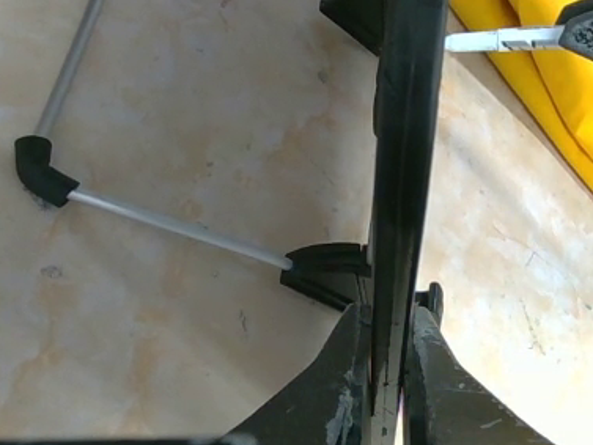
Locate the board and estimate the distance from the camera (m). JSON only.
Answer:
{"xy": [408, 95], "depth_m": 0.096}

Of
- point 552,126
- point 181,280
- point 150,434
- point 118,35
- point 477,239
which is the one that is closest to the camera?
point 150,434

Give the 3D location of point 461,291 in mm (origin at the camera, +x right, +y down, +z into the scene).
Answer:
(83, 34, 331)

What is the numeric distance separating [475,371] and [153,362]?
0.156m

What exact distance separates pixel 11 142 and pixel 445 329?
0.195 m

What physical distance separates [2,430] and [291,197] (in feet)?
0.466

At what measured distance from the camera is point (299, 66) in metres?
0.332

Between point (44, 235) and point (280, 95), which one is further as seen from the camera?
point (280, 95)

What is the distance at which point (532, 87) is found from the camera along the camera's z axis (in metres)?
0.422

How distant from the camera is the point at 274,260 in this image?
0.275 metres

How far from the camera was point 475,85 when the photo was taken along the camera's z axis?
1.355 ft

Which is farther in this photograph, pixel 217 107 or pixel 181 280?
pixel 217 107

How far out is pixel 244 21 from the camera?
0.324 meters

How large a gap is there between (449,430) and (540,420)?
0.271 meters

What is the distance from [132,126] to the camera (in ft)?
0.879

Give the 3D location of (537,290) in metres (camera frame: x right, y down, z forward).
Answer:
(0.135, 0.038, 0.365)

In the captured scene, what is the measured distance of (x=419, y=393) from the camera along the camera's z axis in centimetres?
10.1

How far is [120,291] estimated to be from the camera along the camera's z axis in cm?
23.9
